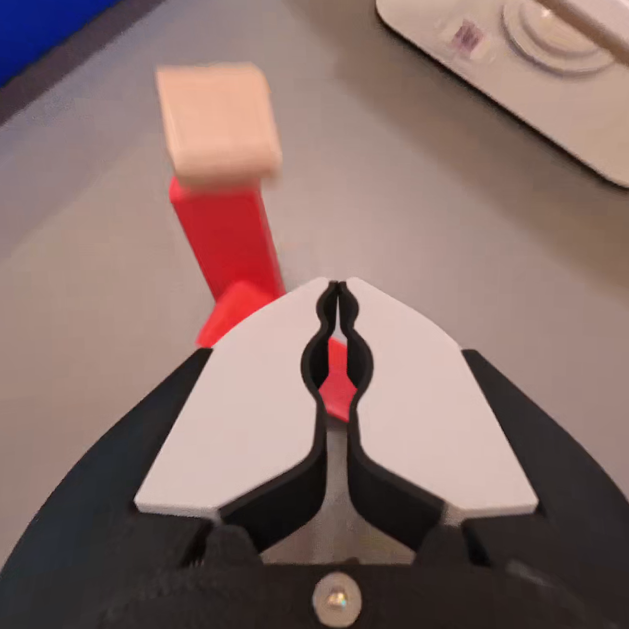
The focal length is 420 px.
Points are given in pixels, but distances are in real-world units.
- Judging from the image, how far is the spot at pixel 307,157 from the spot at pixel 372,93? Round it.
- 6 centimeters
- Under 31 centimeters from the camera, the spot at pixel 414,300? (Y/N)
- Y
- What's the additional depth of the spot at pixel 73,121 compared with the spot at pixel 262,274? Round it.
- 7 centimeters
